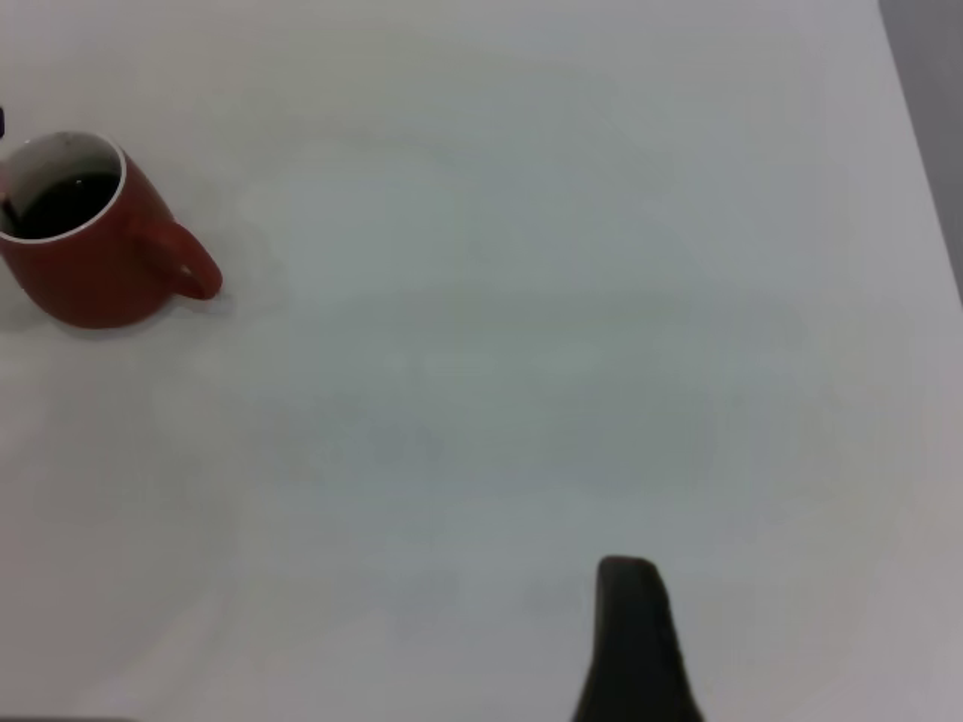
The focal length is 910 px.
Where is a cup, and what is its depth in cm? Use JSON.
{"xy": [77, 279], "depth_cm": 52.2}
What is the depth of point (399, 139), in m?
0.64
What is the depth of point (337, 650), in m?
0.47
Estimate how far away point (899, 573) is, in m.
0.48
